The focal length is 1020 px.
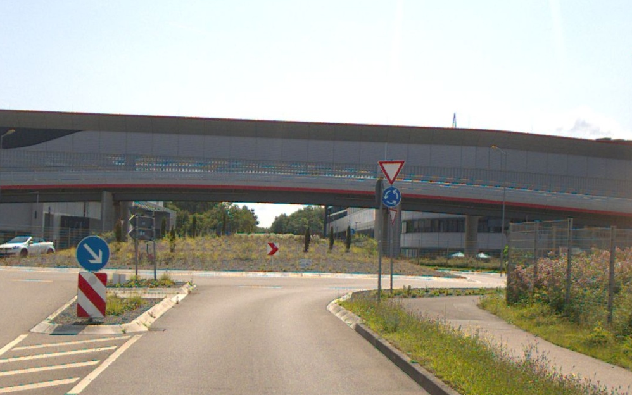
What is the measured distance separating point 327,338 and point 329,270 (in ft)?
90.7

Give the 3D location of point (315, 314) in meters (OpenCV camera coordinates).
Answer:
(-0.03, 2.43, 22.16)

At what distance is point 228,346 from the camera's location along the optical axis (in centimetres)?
1513

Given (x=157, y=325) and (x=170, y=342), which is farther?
(x=157, y=325)

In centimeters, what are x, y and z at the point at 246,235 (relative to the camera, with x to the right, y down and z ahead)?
(-395, 205, 5788)

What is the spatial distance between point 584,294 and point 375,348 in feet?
27.4

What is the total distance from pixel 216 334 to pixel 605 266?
7.93 metres

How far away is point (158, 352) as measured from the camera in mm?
14146

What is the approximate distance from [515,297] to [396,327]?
10205mm

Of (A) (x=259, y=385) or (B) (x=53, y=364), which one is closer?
(A) (x=259, y=385)

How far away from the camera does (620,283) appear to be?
23.0 metres

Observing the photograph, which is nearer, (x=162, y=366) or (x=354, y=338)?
(x=162, y=366)

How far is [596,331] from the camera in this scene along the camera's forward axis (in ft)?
59.1

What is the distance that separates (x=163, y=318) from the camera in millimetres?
20159

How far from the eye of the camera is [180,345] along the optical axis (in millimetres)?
15127

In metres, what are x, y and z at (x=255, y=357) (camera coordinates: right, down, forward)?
(-0.83, 2.09, 13.92)

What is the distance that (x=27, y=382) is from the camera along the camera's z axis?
10.9 m

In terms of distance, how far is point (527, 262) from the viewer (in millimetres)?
25435

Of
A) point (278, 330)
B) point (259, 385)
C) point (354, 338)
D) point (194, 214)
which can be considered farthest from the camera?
point (194, 214)

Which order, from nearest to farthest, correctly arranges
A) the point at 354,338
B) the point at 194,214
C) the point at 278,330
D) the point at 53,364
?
the point at 53,364, the point at 354,338, the point at 278,330, the point at 194,214

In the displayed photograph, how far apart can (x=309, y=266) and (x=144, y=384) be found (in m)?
34.0

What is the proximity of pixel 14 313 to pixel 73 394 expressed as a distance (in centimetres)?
1170

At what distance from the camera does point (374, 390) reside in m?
10.7
